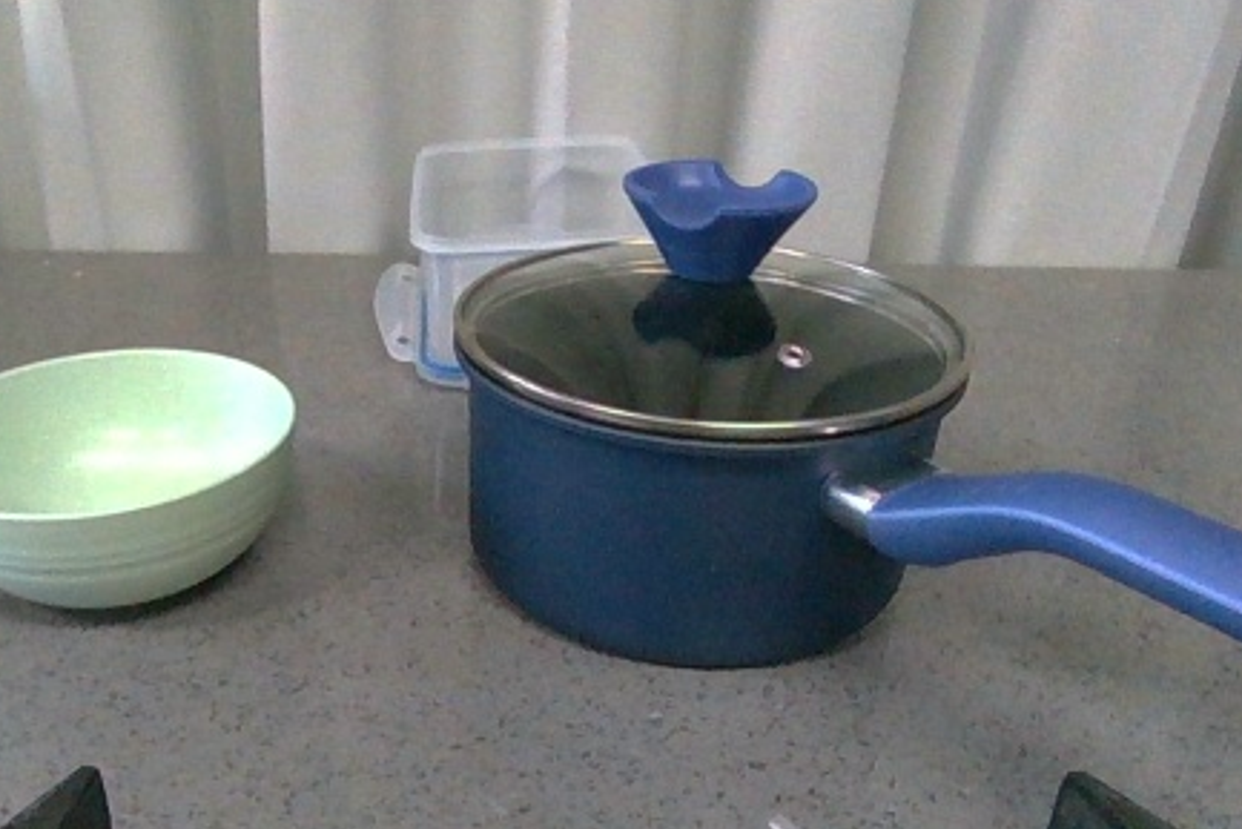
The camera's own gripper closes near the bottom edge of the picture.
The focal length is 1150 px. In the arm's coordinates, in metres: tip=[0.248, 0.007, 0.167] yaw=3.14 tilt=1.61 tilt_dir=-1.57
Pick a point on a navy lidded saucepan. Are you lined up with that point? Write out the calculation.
Navy lidded saucepan: at (707, 446)
Going straight down, the gripper lands: below the picture
Gap right in the picture ≈ 0.058 m
Gap up in the picture ≈ 0.218 m
Picture right, in the arm's axes = (cos(yaw), sin(yaw)) = (cos(3.14), sin(3.14)) = (-1.000, 0.002)
Picture up, in the arm's axes = (-sin(yaw), cos(yaw)) = (-0.002, -1.000)
Move = gap right * picture right + gap up * picture up = 0.058 * (-1.000, 0.002) + 0.218 * (-0.002, -1.000) = (-0.058, -0.218) m
Target = tip + move = (0.248, 0.007) + (-0.058, -0.218) = (0.190, -0.211) m
Distance to move = sqrt((-0.058)^2 + (-0.218)^2) = 0.226 m
Lined up (within 0.02 m)? 0.226 >= 0.02, so no
